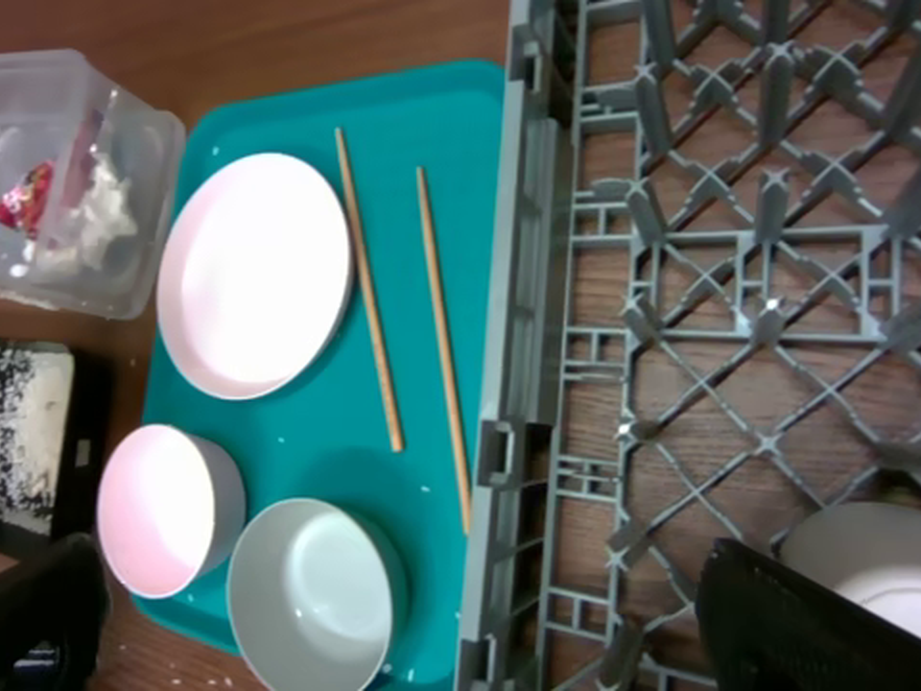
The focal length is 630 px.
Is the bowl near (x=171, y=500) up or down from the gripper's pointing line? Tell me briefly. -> It's down.
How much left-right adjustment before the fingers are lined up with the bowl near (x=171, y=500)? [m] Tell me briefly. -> Approximately 0.176 m left.
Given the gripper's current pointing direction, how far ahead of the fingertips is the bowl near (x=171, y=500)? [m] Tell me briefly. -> About 0.307 m, forward only.
